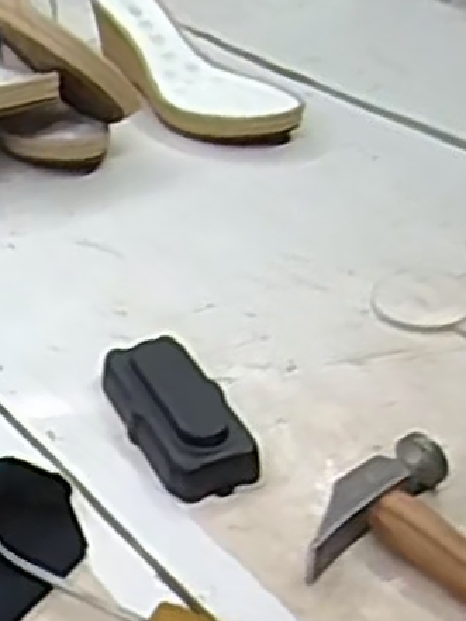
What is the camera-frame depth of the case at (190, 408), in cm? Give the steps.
Edge pixels: (130, 347), (230, 494)
Physical span across the view ~ 9.3 cm
Apparent span = sqrt((230 - 130)**2 + (494 - 347)**2) = 178 px
Focal length ~ 1100 px
Distance from the camera = focal length * physical span / apparent span = 1100 * 9.3 / 178 = 57.5 cm
